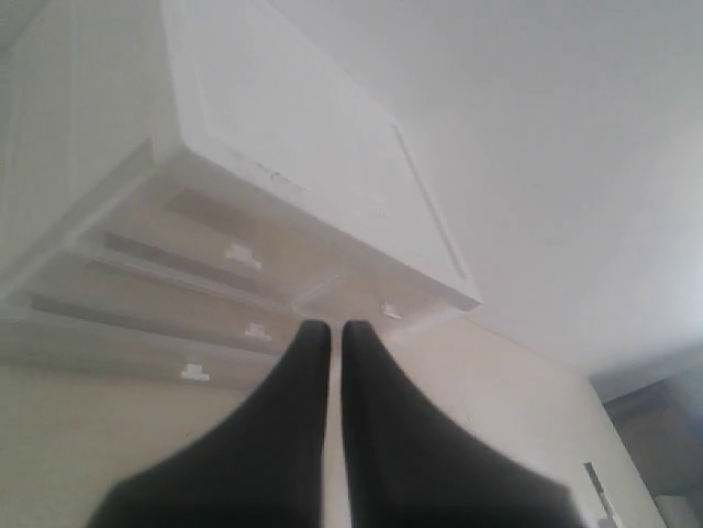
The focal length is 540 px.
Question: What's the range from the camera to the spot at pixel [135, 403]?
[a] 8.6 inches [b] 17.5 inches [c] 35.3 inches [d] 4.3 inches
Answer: [b]

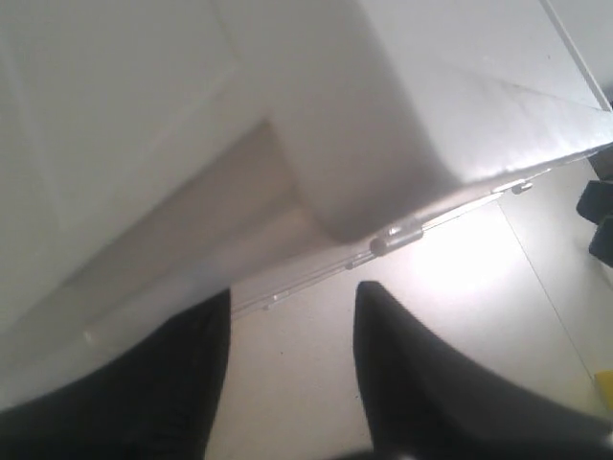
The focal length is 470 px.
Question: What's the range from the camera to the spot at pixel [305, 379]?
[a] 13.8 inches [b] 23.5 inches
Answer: [a]

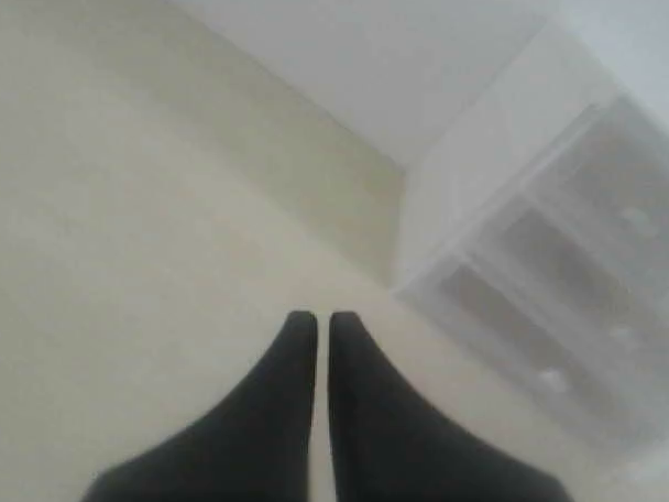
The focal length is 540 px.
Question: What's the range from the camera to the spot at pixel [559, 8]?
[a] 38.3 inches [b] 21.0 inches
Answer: [b]

